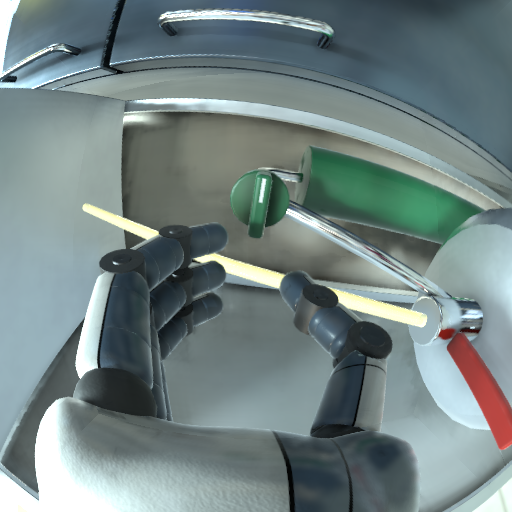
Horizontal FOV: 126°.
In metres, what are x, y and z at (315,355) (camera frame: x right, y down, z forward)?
(0.091, 0.151, 0.325)

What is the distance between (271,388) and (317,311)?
21.7cm

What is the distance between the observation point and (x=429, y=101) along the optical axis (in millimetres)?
177

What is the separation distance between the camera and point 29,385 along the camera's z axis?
0.509 feet

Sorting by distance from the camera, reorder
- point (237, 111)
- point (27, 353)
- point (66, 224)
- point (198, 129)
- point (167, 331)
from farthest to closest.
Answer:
point (198, 129), point (237, 111), point (66, 224), point (27, 353), point (167, 331)

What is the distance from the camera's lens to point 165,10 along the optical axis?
14.0 cm

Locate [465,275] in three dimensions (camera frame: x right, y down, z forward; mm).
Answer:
(219, 20, 173)

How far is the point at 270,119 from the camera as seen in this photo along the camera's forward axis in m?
0.349

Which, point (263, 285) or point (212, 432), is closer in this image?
point (212, 432)

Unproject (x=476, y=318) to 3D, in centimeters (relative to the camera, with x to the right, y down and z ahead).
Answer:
(19.9, 5.6, 13.8)

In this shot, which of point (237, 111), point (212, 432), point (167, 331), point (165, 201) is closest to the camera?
point (212, 432)

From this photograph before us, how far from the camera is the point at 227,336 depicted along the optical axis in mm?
338

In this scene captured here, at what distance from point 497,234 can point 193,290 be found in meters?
0.268

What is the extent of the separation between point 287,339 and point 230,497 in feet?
1.153

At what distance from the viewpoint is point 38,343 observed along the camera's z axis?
0.186 m

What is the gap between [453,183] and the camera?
372 mm

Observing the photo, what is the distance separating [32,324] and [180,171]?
0.345 meters

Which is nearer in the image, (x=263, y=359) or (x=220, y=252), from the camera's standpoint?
(x=263, y=359)

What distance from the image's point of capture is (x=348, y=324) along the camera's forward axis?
94mm

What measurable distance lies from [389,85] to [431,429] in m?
0.444

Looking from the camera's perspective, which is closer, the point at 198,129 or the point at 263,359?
the point at 263,359

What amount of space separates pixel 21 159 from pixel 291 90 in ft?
1.165

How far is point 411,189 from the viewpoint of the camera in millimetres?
277
